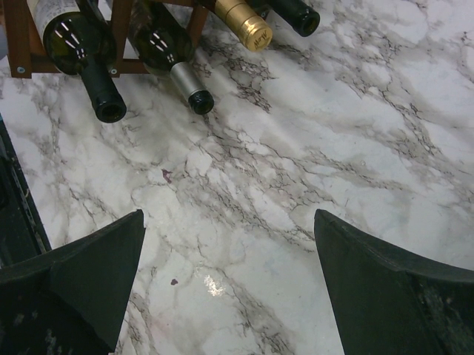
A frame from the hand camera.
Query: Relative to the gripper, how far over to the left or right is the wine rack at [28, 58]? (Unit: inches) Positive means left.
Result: 9.4
